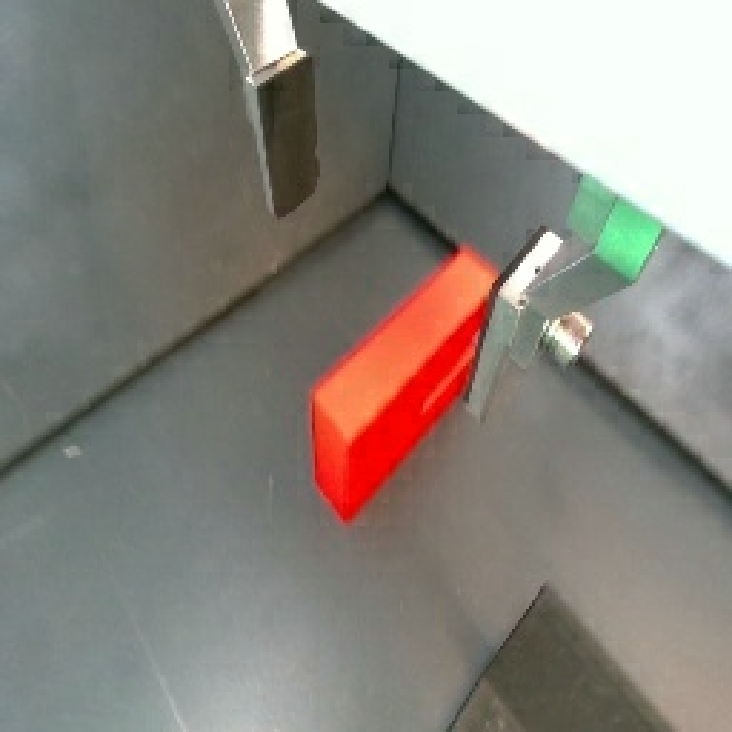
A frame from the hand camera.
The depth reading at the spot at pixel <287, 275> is 30 centimeters.
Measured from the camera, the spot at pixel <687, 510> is 23 centimeters away.
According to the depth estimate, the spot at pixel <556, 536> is 22 centimeters from the camera.
